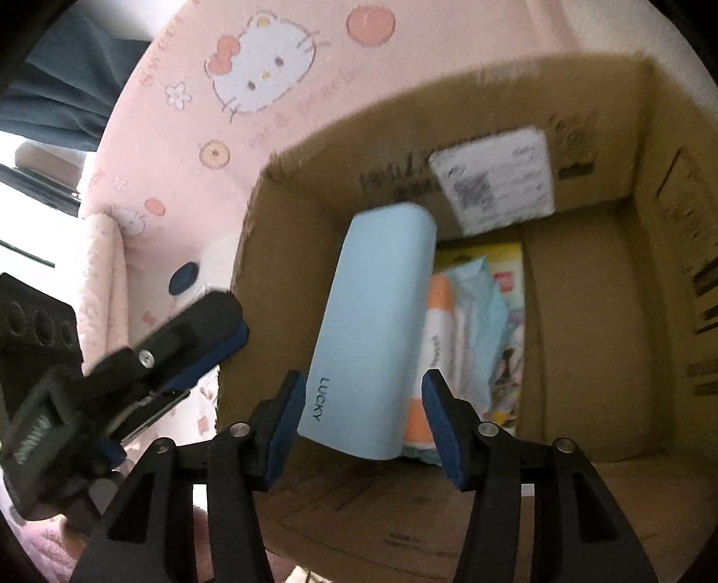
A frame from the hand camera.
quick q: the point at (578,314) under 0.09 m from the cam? nope
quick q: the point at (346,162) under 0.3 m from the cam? yep
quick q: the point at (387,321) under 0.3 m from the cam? yep
